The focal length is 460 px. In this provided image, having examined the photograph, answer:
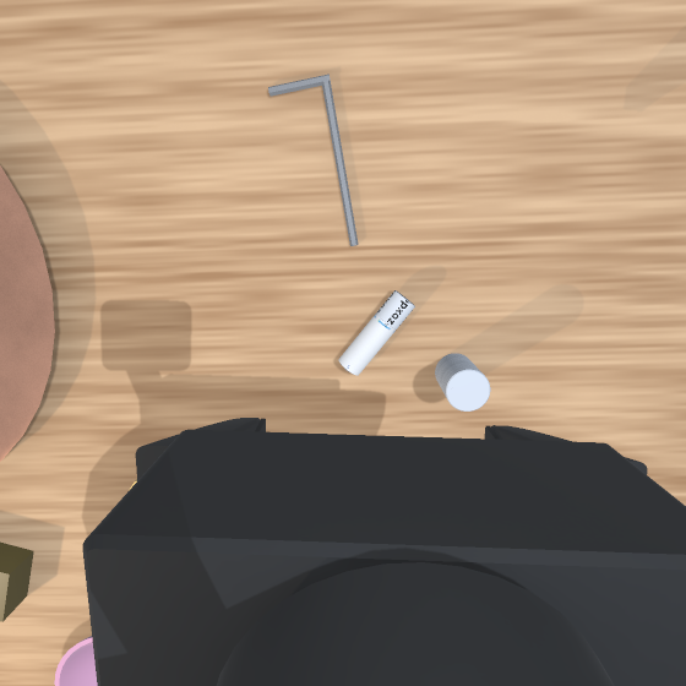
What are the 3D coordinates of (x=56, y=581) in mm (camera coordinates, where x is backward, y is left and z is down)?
(-306, 188, 157)

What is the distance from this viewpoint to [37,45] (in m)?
0.237

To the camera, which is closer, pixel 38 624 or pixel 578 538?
pixel 578 538

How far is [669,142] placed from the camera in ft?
0.775

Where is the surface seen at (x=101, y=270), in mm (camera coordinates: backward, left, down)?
(-260, 136, -41)

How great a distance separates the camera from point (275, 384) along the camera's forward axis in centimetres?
27.1

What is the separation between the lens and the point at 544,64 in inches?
9.08

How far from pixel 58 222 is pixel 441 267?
0.212m

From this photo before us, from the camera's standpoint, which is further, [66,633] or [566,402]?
[66,633]

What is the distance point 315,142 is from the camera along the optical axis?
0.242m

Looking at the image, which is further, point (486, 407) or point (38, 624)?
point (38, 624)

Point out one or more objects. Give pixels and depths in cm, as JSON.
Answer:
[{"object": "battery", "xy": [376, 333], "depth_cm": 24.8}, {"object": "cylinder", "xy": [462, 382], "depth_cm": 23.1}, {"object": "hex key", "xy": [335, 140], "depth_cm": 23.8}]

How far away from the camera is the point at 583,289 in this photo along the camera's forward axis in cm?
25.4

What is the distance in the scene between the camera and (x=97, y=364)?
0.894ft

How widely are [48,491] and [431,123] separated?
31.4 centimetres

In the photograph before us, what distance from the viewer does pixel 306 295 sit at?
259 millimetres

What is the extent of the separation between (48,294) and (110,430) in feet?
0.285

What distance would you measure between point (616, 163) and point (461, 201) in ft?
0.265
